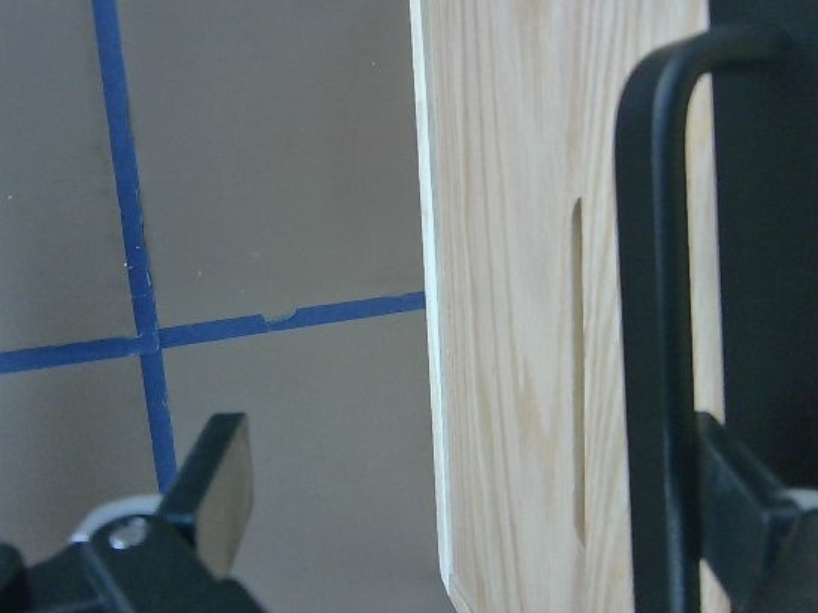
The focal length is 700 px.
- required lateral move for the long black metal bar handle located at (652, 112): Right
